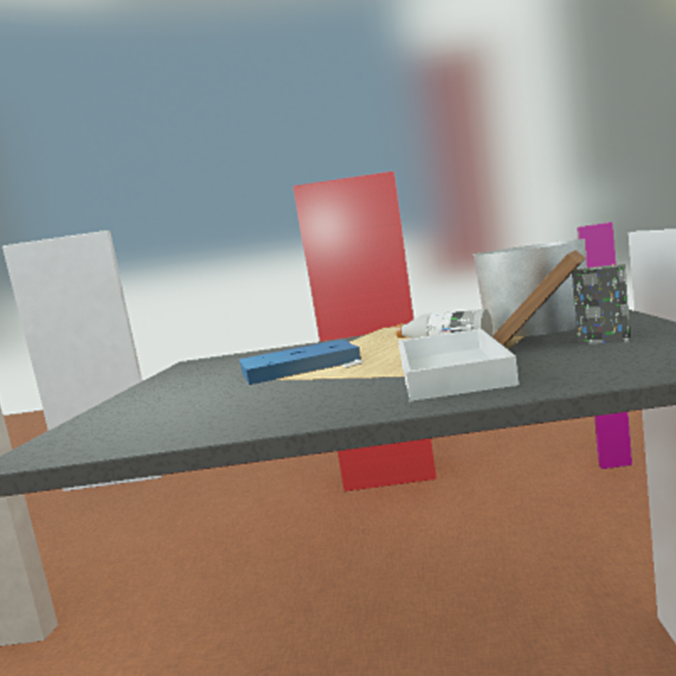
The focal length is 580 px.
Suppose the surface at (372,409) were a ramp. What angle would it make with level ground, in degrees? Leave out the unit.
0
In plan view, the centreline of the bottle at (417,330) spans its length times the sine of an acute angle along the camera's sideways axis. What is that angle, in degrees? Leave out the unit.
55
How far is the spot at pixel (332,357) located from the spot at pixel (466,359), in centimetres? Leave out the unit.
27
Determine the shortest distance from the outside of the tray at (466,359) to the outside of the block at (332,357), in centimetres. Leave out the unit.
10
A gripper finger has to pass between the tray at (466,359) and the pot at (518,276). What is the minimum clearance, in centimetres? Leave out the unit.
12
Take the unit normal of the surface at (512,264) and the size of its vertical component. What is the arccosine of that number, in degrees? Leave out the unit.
88
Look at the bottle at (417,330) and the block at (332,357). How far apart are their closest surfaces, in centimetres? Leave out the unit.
10
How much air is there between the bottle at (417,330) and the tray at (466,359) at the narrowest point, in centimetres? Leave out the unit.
5
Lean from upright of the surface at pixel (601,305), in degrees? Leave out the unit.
0
